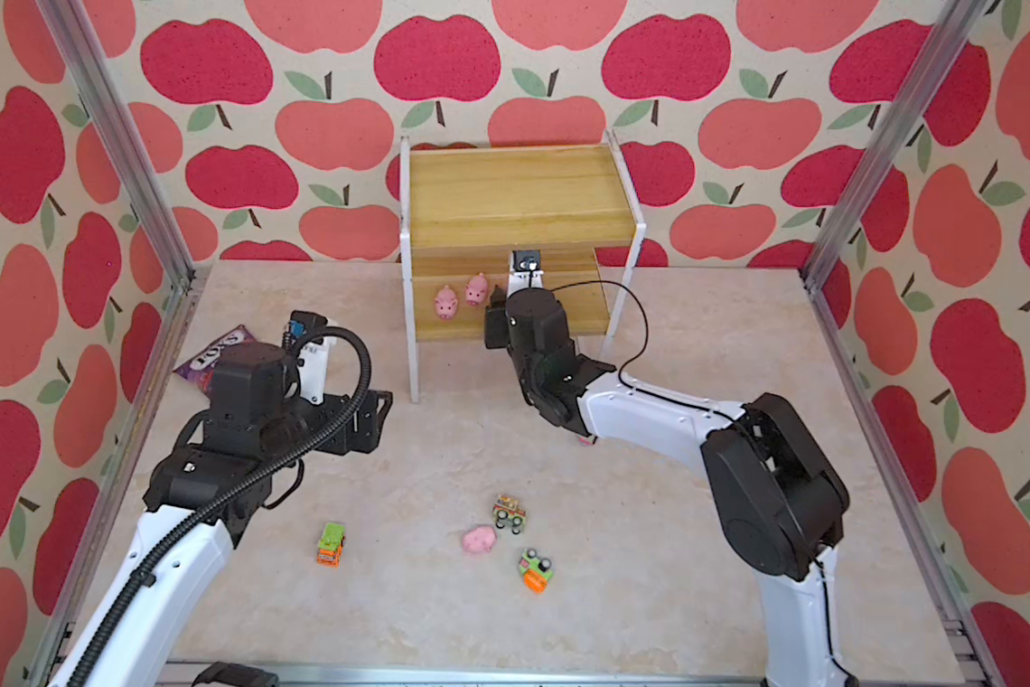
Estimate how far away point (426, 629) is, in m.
0.84
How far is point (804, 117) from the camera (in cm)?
103.6
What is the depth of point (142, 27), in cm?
92.0
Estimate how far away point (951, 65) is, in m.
0.93
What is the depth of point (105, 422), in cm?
102.9
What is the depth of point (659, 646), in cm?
82.4
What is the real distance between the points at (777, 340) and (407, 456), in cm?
66.0
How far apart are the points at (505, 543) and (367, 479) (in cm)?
22.0
